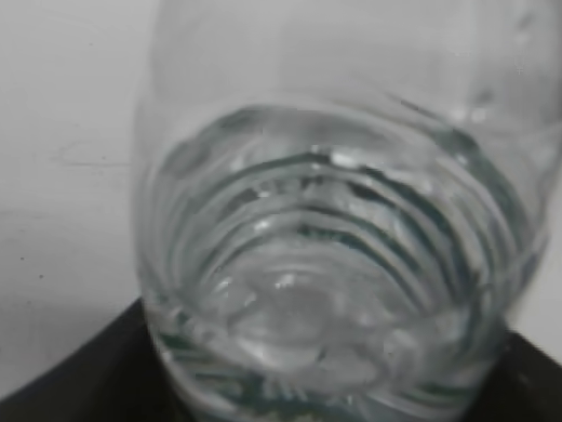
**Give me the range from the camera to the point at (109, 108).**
Approximately 28.2 cm.

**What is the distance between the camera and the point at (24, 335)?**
It's about 18.4 cm away.

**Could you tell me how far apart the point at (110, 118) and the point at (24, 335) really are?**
Around 12.8 cm.

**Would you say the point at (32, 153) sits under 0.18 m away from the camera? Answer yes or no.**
No.

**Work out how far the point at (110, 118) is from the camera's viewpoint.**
The depth is 27.5 cm.

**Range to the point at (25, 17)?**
It's 35.2 cm away.

